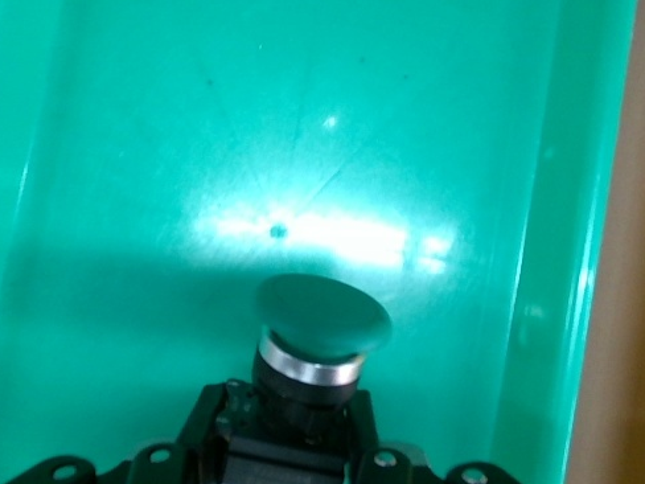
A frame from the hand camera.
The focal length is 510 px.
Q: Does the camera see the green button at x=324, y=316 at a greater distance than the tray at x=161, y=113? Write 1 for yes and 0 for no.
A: 0
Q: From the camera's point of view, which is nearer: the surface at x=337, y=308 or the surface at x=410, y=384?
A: The surface at x=337, y=308 is in front.
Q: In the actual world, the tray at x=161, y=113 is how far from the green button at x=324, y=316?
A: Around 5 inches, point to point.
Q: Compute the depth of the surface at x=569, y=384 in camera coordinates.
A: Somewhere near 8 inches.
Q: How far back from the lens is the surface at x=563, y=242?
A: I'd estimate 8 inches.
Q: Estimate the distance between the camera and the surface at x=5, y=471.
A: Maybe 8 inches.
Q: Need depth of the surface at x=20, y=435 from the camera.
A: 8 inches.
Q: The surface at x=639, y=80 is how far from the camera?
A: Roughly 9 inches from the viewpoint.
